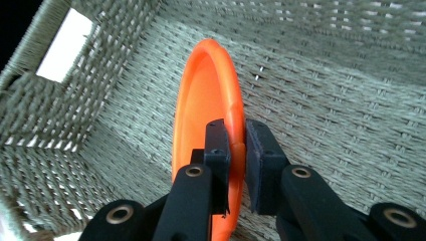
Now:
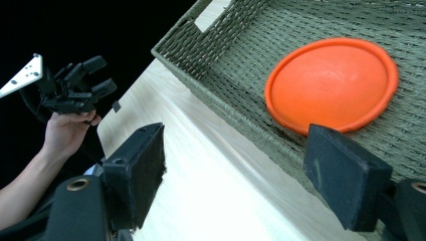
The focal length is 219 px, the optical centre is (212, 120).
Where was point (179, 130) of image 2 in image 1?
hidden
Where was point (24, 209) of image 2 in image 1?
out of view
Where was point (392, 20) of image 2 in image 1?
[316, 46]
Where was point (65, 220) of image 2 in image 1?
on the gripper
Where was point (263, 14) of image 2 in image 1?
[152, 28]
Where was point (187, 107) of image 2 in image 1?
hidden
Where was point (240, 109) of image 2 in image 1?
[146, 192]
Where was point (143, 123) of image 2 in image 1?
hidden
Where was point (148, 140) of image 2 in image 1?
on the gripper
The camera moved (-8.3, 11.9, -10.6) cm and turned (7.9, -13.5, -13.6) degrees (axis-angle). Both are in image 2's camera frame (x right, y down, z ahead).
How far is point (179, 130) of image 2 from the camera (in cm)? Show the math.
Same point in image 1: hidden, so can't triangulate
Estimated depth: about 41.9 cm
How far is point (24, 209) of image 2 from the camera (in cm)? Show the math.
Same point in image 1: out of view, so can't triangulate
Estimated depth: about 46.4 cm
